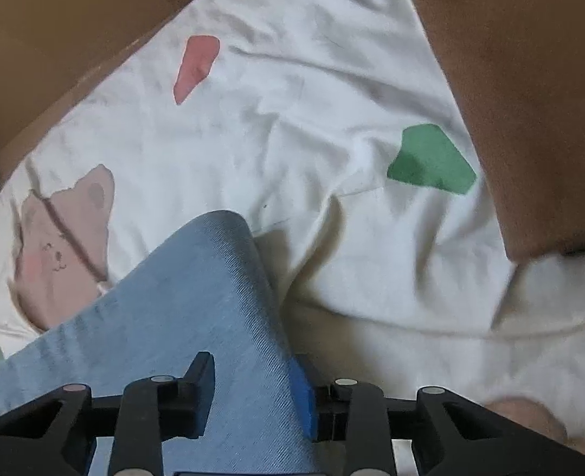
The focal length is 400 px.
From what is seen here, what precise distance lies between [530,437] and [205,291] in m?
0.196

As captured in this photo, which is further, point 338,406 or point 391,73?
point 391,73

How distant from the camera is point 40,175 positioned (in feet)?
1.500

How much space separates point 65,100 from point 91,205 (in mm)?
260

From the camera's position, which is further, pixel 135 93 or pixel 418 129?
pixel 135 93

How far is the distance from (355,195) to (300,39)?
147 mm

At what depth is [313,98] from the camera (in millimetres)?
277

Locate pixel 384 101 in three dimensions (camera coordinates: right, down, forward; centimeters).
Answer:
(6.0, -8.9, 24.8)

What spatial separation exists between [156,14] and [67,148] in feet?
0.663

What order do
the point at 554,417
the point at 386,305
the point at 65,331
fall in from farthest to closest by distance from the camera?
the point at 65,331
the point at 386,305
the point at 554,417

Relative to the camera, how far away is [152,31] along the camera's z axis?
17.53 inches

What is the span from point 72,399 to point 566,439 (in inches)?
8.30

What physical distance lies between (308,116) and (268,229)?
0.085 m

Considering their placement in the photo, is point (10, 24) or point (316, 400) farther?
point (10, 24)

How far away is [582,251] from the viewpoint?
0.550 ft

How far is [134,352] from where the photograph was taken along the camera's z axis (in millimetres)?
268

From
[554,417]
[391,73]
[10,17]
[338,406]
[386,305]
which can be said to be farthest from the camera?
[10,17]

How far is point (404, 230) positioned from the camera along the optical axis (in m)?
0.222

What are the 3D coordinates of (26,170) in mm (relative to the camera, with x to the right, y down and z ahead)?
(-369, -103, 473)

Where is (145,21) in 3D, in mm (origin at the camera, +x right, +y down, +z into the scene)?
(-178, -277, 433)

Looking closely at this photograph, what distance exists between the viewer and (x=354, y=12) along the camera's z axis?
0.278 metres

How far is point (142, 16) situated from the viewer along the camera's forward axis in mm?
425

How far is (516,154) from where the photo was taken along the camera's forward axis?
0.458 feet
